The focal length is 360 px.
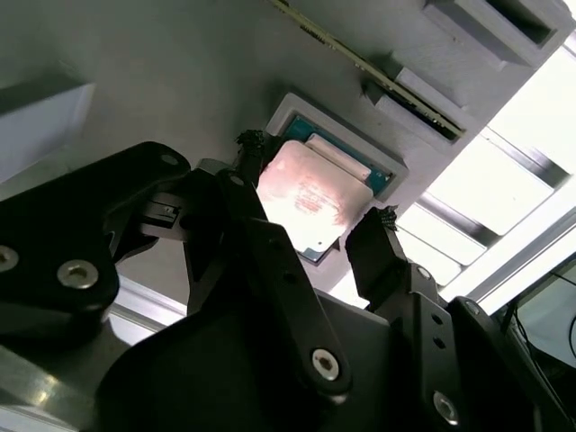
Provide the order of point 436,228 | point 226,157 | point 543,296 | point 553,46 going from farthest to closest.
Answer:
point 543,296
point 436,228
point 226,157
point 553,46

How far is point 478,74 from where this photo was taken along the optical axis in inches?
5.20

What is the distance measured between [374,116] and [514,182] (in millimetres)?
75

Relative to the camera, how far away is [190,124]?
150 millimetres

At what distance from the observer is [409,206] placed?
6.41 inches

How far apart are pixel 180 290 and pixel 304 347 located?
0.150 metres

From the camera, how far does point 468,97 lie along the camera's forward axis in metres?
0.137

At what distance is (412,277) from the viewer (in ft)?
0.362

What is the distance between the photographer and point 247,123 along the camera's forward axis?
148 mm

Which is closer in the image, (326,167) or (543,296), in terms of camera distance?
(326,167)

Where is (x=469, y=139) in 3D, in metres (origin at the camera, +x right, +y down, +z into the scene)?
(0.075, -0.031, 0.145)

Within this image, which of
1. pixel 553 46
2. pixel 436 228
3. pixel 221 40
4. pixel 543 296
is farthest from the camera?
pixel 543 296

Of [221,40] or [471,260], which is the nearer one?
[221,40]

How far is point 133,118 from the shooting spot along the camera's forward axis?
0.490 feet

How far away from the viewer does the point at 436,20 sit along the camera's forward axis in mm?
124

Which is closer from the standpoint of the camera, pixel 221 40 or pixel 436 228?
pixel 221 40

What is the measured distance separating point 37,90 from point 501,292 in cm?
23.3

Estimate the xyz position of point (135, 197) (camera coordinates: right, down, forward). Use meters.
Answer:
(-0.037, -0.004, 0.087)

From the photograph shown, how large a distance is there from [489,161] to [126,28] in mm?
159

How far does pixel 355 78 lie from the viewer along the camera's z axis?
5.36 inches

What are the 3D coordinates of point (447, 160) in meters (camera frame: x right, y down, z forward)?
(0.068, -0.023, 0.150)

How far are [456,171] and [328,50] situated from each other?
3.12 inches

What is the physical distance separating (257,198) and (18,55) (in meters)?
0.118
